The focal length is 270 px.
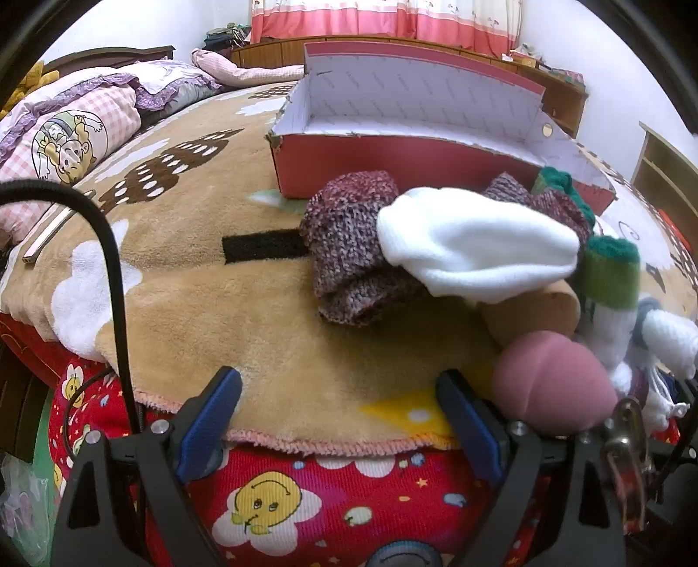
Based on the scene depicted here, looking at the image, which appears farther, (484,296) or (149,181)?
(149,181)

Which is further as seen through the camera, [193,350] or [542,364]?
[193,350]

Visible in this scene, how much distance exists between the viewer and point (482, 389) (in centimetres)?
9.5

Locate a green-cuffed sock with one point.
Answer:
(611,271)

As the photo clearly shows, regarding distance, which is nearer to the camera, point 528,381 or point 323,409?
point 528,381

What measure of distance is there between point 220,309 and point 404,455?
0.358ft

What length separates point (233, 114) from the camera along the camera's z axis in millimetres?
447

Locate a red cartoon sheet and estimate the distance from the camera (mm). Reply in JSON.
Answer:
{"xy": [306, 502], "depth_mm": 76}

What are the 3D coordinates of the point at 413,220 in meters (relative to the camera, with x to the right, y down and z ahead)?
(0.021, -0.021, 0.069)

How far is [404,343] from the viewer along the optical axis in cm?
11.3

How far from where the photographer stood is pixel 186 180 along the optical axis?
0.677 ft

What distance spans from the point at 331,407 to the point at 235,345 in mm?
52

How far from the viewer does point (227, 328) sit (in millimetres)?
120

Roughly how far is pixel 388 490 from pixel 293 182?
0.169 m

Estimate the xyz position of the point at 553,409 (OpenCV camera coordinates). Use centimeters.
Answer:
(6.5, 3.3, 5.5)

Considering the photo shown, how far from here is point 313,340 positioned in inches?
4.56

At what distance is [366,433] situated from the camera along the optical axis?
9.0 centimetres

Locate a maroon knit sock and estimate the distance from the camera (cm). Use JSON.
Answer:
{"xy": [349, 244], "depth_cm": 9.2}

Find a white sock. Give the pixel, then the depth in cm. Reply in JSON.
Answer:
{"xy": [476, 244], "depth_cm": 6.3}

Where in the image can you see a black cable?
(114,271)

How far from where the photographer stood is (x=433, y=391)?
100 mm

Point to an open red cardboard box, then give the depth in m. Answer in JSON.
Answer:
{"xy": [393, 157], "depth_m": 0.134}

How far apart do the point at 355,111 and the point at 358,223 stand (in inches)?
9.22
